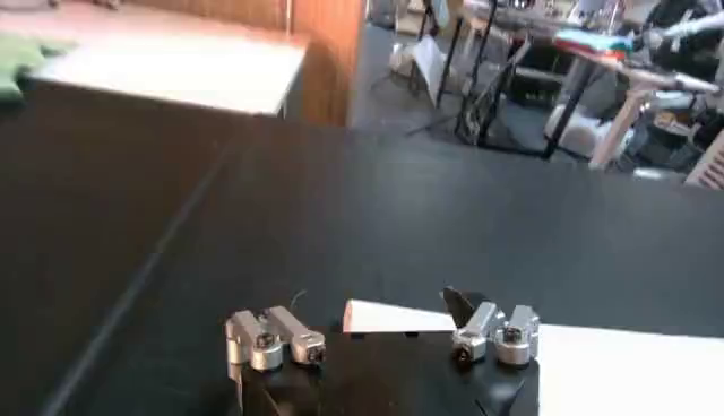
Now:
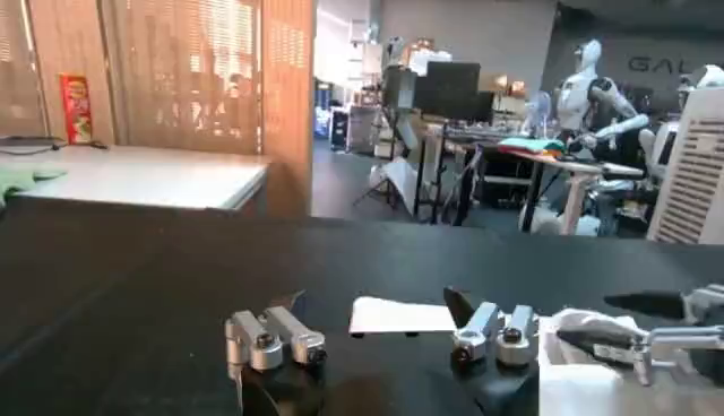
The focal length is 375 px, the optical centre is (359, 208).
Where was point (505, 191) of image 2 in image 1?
[535, 86]
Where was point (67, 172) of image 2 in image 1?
[76, 44]
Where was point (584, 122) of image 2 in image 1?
[653, 14]
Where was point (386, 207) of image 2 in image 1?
[407, 95]
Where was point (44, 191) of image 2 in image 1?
[55, 72]
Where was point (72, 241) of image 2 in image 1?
[110, 155]
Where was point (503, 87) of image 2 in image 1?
out of view
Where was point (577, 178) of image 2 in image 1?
[639, 88]
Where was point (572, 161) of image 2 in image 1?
[640, 68]
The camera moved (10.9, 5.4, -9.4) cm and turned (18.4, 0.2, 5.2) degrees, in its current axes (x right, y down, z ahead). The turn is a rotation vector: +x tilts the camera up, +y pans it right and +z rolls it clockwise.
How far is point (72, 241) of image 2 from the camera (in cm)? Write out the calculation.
In image 1: (110, 155)
Lens distortion: small
Without the rotation = (110, 155) rotated by (-18.4, -0.2, -5.2) degrees = (106, 300)
Disparity in y = 300 - 241 = 59 px
Pixels from centre = 300 - 208 = 92 px
Depth = (focal length × move down - pixels from centre × move ahead) / disparity = (375 × 5.4 - 92 × (-9.4)) / 59 = (2025 - (-864.8)) / 59 = 2889.8 / 59 = 49.0 cm
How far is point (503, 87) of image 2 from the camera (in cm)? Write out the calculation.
In image 1: out of view, so can't triangulate
Depth by eye ≈ 688.4 cm
